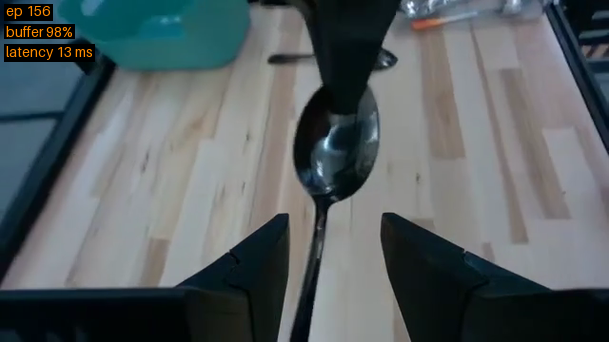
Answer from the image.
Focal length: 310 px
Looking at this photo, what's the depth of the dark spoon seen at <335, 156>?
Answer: around 5.9 inches
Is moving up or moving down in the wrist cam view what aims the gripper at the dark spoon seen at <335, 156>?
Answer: up
